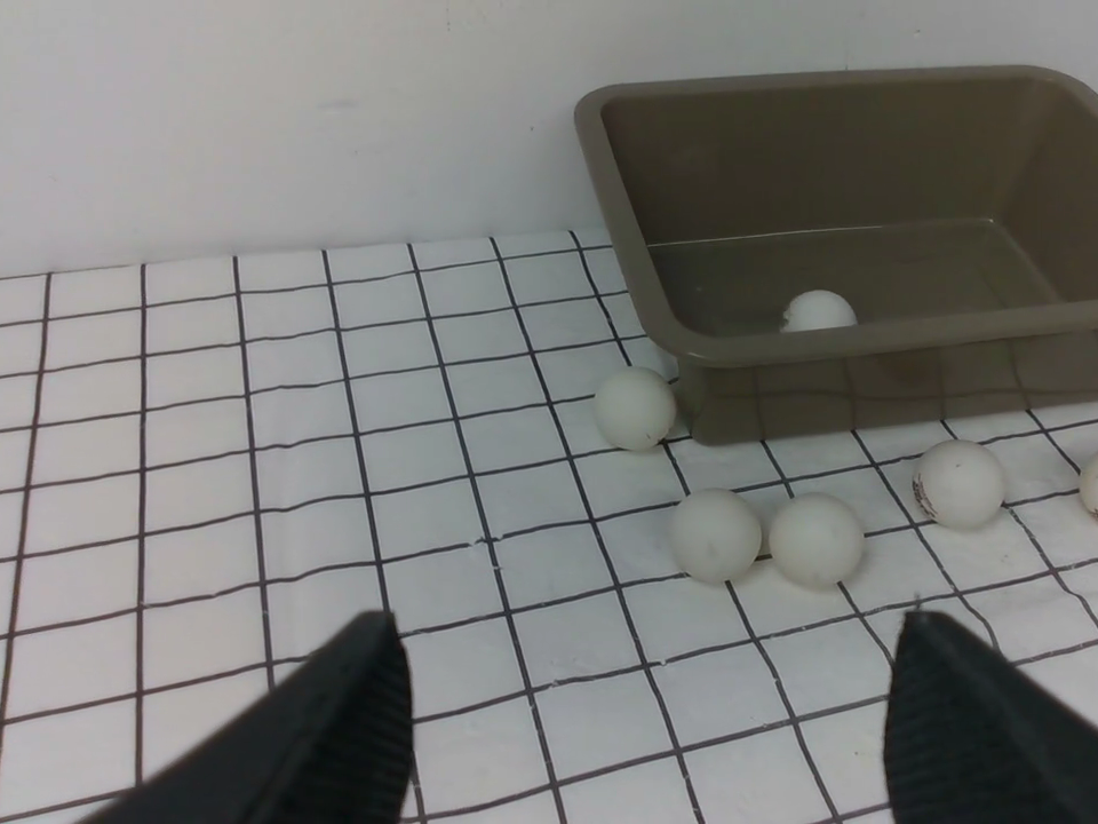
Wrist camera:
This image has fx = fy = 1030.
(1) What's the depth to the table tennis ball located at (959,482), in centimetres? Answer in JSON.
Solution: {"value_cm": 46}
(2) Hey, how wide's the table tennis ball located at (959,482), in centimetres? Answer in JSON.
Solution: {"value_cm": 4}
